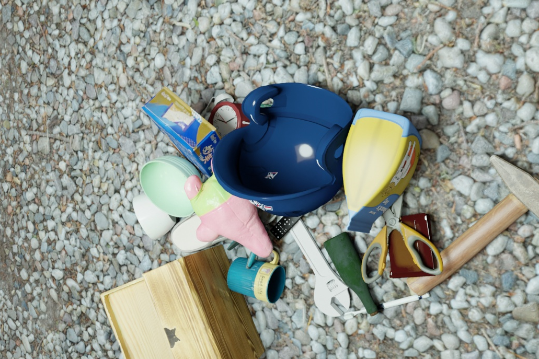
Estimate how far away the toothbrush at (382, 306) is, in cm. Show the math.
Edge pixels: (343, 317), (429, 293)
Real size across the line of sight ~ 17.8 cm
Size in the image = sqrt((429 - 343)**2 + (317 - 293)**2) = 89 px
Focal length ~ 480 px
Depth = focal length * real size / size in the image = 480 * 17.8 / 89 = 96.0 cm
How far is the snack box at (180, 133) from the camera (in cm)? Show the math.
Edge pixels: (143, 106), (211, 174)
Real size across the line of sight ~ 20.6 cm
Size in the image = sqrt((211 - 143)**2 + (174 - 106)**2) = 96 px
Depth = focal length * real size / size in the image = 480 * 20.6 / 96 = 103.0 cm
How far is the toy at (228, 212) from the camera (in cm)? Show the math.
Edge pixels: (188, 178), (269, 256)
Real size across the line of sight ~ 23.3 cm
Size in the image = sqrt((269 - 188)**2 + (256 - 178)**2) = 112 px
Depth = focal length * real size / size in the image = 480 * 23.3 / 112 = 99.9 cm
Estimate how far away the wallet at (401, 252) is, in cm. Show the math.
Edge pixels: (412, 214), (412, 277)
Real size across the line of sight ~ 11.9 cm
Size in the image = 277 - 214 = 63 px
Depth = focal length * real size / size in the image = 480 * 11.9 / 63 = 90.7 cm
